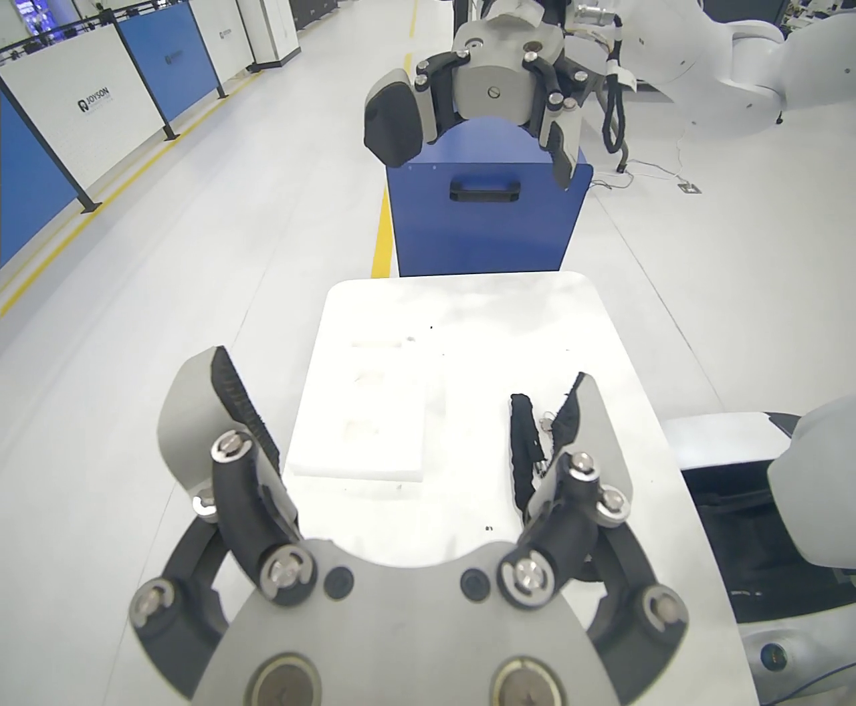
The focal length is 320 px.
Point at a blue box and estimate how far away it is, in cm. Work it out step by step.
Location: (479, 202)
Edges: (390, 199), (586, 191)
Size in pixels = √((586 - 390)² + (199 - 191)²) = 196 px
Real size ≈ 40.1 cm
Distance = focal length · real size / size in pixels = 320 · 40.1 / 196 = 65.5 cm
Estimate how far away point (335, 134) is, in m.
2.905
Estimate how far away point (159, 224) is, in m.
2.226
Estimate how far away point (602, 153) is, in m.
2.366
